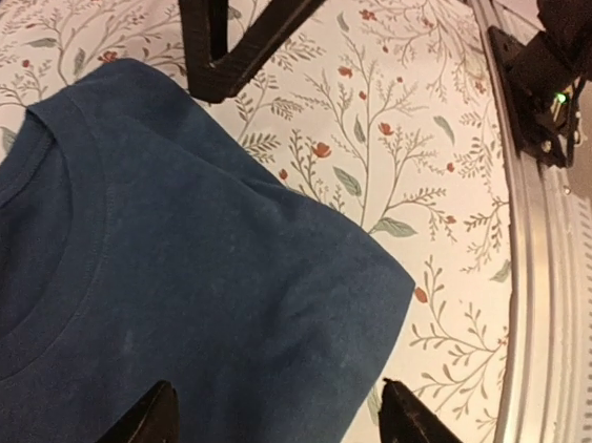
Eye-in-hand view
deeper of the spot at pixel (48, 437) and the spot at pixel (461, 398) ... The spot at pixel (461, 398).
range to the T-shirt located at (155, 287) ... 162 mm.
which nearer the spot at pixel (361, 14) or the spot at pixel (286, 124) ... The spot at pixel (286, 124).
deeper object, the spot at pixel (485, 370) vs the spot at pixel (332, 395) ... The spot at pixel (485, 370).
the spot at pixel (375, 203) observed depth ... 219 mm.
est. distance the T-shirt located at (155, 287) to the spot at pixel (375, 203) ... 137 mm.
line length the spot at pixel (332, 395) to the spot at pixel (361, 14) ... 317 mm.
